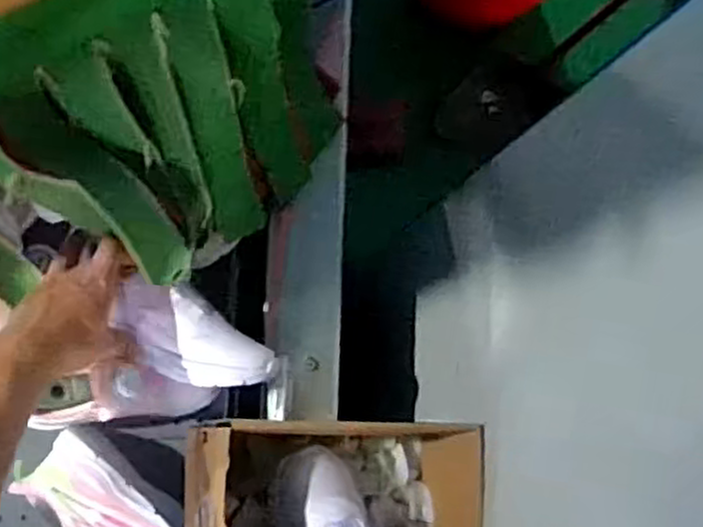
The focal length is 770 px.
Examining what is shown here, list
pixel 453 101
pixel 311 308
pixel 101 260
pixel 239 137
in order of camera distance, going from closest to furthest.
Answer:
1. pixel 101 260
2. pixel 239 137
3. pixel 311 308
4. pixel 453 101

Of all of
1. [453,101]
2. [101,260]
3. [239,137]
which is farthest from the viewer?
[453,101]

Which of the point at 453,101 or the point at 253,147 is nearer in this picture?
the point at 253,147

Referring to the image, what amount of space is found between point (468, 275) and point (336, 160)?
7.31 inches

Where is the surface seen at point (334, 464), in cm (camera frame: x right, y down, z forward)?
(-1.7, 18.2, 67.6)

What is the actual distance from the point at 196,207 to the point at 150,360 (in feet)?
0.472

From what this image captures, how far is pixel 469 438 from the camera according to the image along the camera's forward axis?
71.3 centimetres

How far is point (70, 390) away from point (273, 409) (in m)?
0.193

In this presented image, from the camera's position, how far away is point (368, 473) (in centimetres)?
75.5

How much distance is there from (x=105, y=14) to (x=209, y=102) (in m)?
0.116

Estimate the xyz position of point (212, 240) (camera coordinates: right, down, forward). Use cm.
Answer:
(-13.5, -2.0, 73.2)

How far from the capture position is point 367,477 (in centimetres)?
75.4

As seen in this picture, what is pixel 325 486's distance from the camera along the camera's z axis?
0.661 meters

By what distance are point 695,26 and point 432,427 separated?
15.47 inches

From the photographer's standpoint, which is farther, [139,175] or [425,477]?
[425,477]

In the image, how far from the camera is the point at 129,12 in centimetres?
60.2

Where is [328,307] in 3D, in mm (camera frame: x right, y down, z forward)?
(-27, 48, 799)

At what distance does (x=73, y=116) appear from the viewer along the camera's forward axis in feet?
2.015

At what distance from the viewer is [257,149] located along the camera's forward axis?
0.733m

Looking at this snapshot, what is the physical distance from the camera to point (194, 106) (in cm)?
66.9

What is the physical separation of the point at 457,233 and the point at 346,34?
24.2cm

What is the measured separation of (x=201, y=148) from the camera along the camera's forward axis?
27.00 inches

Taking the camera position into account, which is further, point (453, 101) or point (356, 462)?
point (453, 101)
